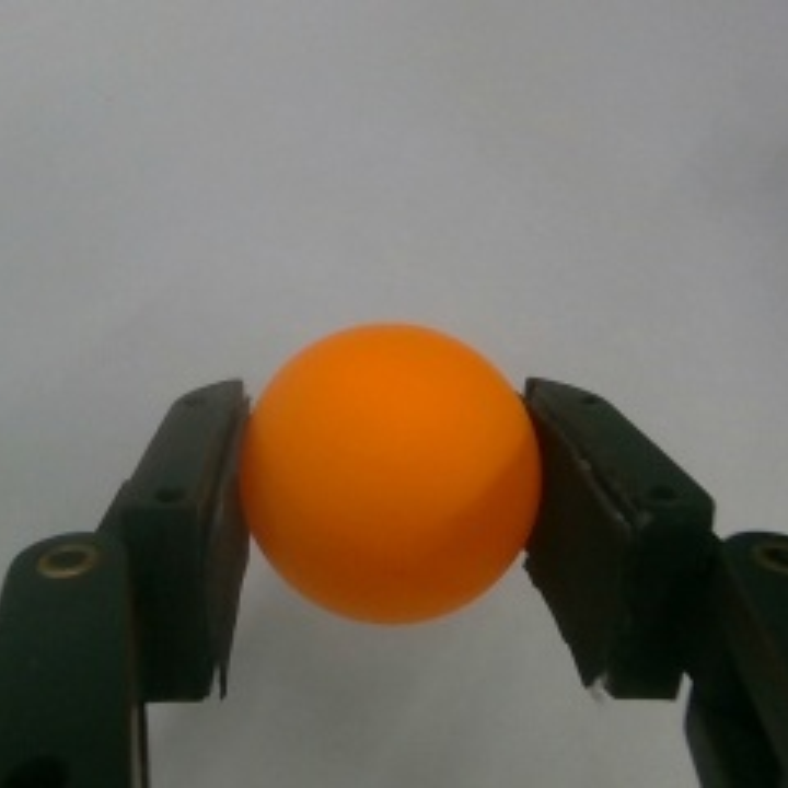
<question>How wide do my fingers need to spread to hold the orange ball? Roughly is fine.</question>
<answer>4 cm</answer>
